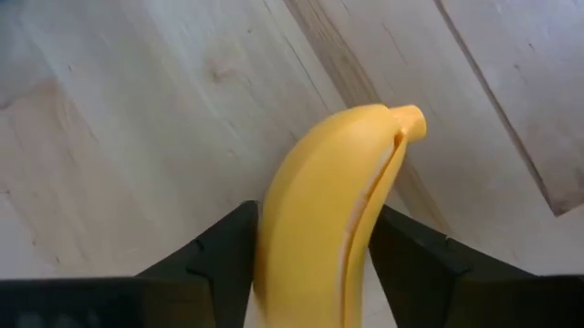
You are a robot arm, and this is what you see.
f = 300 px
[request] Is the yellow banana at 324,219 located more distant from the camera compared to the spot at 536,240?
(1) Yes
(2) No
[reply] 2
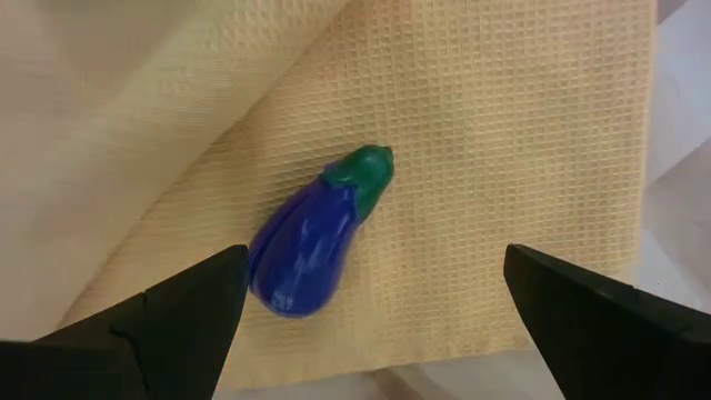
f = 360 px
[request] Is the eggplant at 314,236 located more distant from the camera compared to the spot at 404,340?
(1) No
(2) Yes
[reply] 1
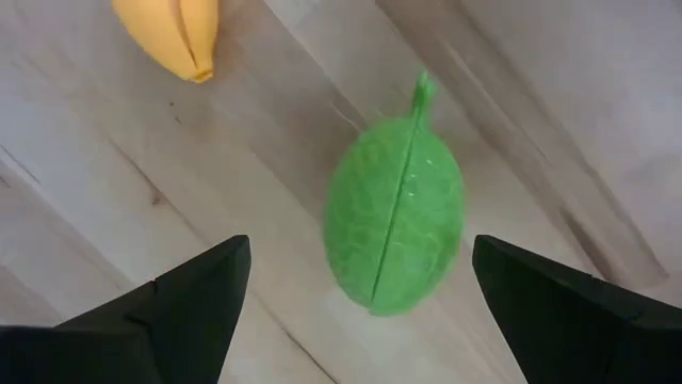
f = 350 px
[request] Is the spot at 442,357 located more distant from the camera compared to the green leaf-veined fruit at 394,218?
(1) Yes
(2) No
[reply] 1
